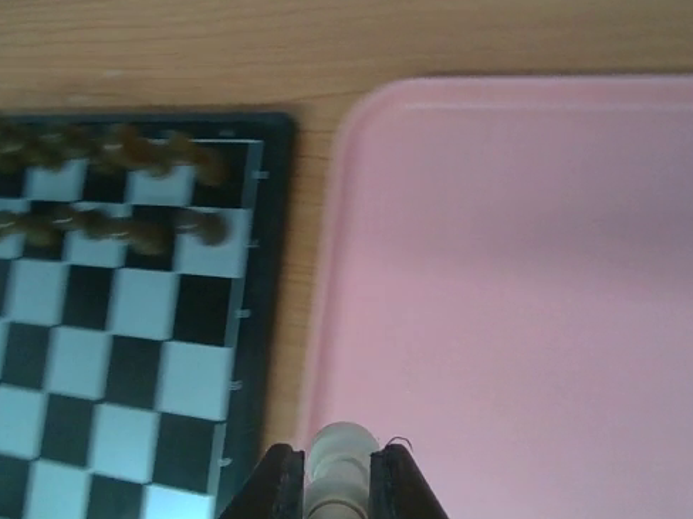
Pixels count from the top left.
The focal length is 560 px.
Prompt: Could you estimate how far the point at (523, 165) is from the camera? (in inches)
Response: I'd estimate 9.4 inches.

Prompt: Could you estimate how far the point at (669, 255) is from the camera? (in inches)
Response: I'd estimate 8.6 inches.

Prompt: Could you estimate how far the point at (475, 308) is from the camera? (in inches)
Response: I'd estimate 9.2 inches.

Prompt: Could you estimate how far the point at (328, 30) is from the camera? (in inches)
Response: I'd estimate 10.7 inches.

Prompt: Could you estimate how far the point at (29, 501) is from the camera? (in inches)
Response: I'd estimate 10.1 inches.

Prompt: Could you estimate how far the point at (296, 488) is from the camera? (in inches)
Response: I'd estimate 2.9 inches.

